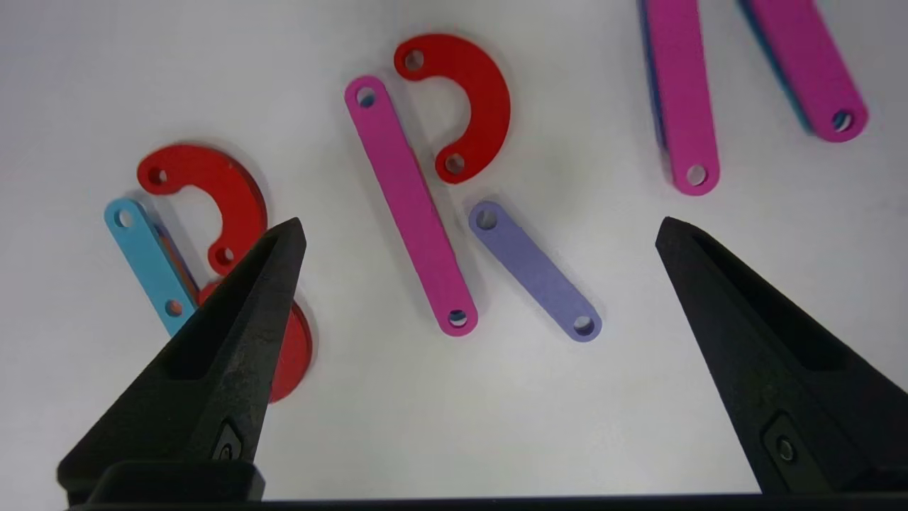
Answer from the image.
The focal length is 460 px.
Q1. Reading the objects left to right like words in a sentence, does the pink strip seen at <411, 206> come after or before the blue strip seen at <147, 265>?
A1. After.

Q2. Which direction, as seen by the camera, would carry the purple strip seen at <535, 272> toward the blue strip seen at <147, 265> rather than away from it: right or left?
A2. Left.

